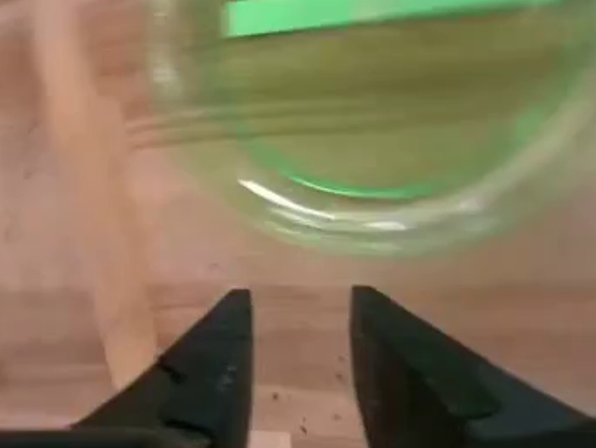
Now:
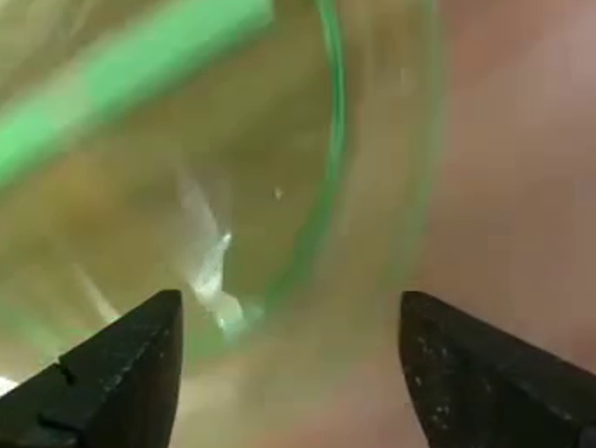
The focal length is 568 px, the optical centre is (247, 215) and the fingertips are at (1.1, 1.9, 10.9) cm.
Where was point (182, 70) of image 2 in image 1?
[468, 9]
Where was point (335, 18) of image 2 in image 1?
out of view
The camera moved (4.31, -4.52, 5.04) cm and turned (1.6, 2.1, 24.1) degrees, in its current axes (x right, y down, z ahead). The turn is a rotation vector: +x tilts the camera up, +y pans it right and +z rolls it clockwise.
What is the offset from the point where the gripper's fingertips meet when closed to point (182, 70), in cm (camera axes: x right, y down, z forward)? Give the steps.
Same point in image 1: (468, 9)
Lens distortion: small
With the camera's turn undone = (468, 9) rotated by (-1.6, -2.1, -24.1) degrees = (345, -38)
Disparity in x = 345 - 182 = 163 px
Pixels from centre = 345 - 247 = 98 px
Depth = (focal length · move right - pixels from centre · move ahead) / disparity = (568 · 4.31 - 98 · 5.04) / 163 = (2448.08 - 493.92) / 163 = 1954.16 / 163 = 12.0 cm
Right of the camera = (x - centre x) · depth / focal length = (182 - 247) · 12.0 / 568 = -1.4 cm
Down from the camera = (y - centre y) · depth / focal length = (70 - 215) · 12.0 / 568 = -3.1 cm
From the fingertips = (right, down, depth) - fingertips = (-1.4, -3.1, 12.0) - (1.1, 1.9, 10.9) = (-2.5, -5.0, 1.1) cm
If I closed now, would that point be between the fingertips? no
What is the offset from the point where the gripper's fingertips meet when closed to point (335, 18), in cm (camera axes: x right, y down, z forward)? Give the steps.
Same point in image 1: out of view, so can't triangulate
Depth by eye ≈ 10.6 cm
Right of the camera = (x - centre x) · depth / focal length = (335 - 247) · 10.6 / 568 = 1.6 cm
Down from the camera = (y - centre y) · depth / focal length = (18 - 215) · 10.6 / 568 = -3.7 cm
From the fingertips = (right, down, depth) - fingertips = (1.6, -3.7, 10.6) - (1.1, 1.9, 10.9) = (0.5, -5.6, -0.3) cm
If I closed now, would that point be between the fingertips? no
